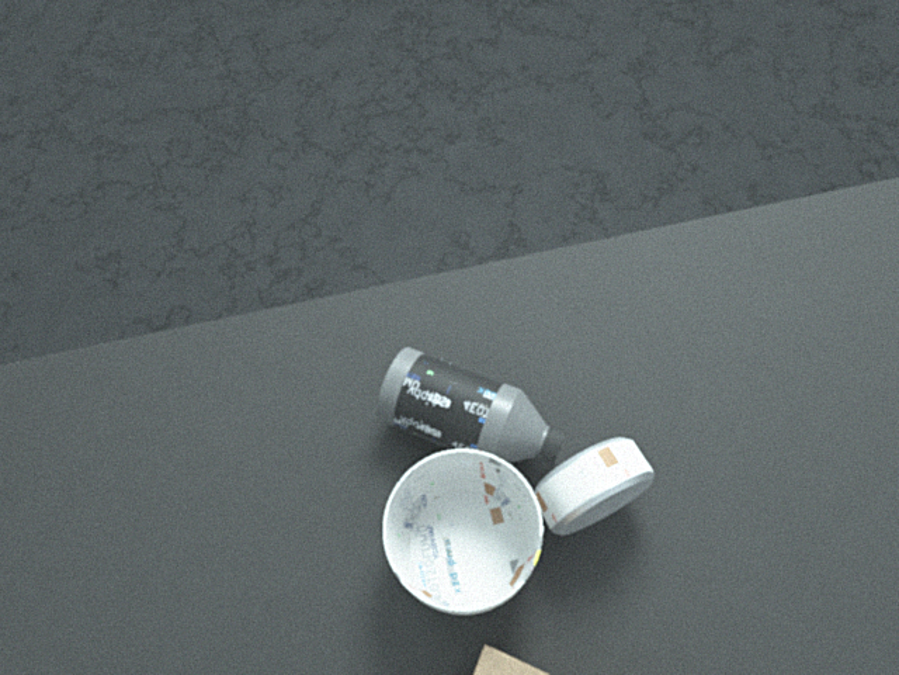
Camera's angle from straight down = 30°
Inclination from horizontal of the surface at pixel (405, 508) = 79°
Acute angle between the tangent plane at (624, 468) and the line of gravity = 70°
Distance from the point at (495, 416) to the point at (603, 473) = 3.5 inches
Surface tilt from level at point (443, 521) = 0°
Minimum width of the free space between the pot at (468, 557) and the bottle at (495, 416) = 0.3 inches
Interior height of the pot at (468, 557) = 2.4 inches
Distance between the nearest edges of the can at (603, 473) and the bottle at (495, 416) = 0.5 inches
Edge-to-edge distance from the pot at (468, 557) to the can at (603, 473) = 0.2 inches
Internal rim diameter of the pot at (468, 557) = 4.2 inches
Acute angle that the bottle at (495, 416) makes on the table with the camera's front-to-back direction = 62°
